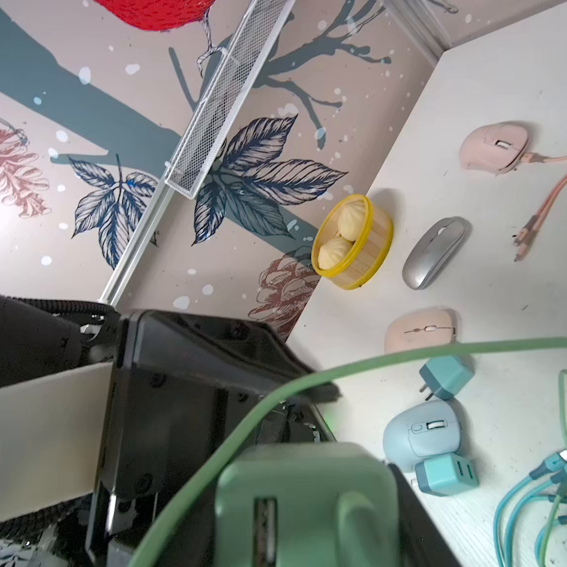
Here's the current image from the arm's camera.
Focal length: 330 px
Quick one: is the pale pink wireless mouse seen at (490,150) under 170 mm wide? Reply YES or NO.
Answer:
YES
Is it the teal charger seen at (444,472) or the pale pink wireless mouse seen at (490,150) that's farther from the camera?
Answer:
the pale pink wireless mouse
